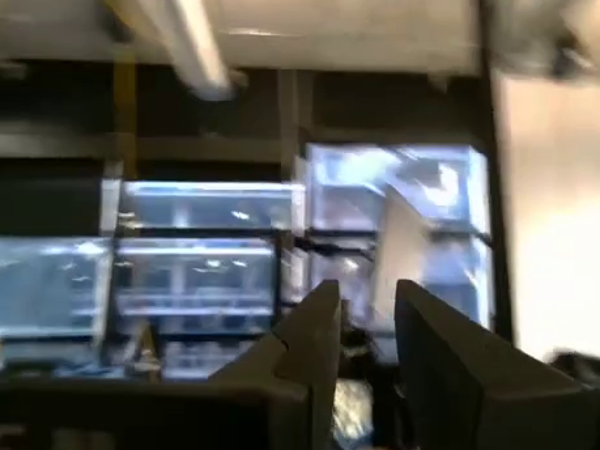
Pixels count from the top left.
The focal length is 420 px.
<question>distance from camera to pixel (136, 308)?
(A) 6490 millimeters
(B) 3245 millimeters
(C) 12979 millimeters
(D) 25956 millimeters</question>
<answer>B</answer>
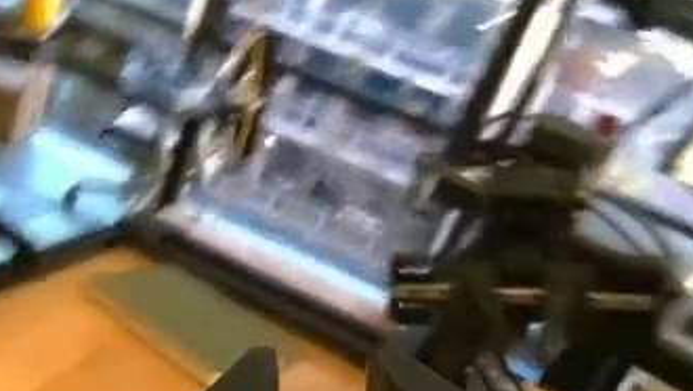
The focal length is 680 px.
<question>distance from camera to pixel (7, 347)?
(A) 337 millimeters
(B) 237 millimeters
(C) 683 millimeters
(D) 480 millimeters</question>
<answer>D</answer>
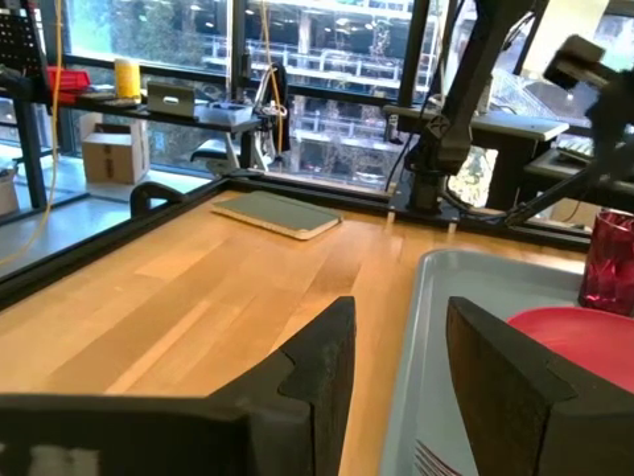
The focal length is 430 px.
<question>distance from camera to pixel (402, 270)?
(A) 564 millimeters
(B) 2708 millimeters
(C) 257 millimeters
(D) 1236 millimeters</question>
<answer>A</answer>
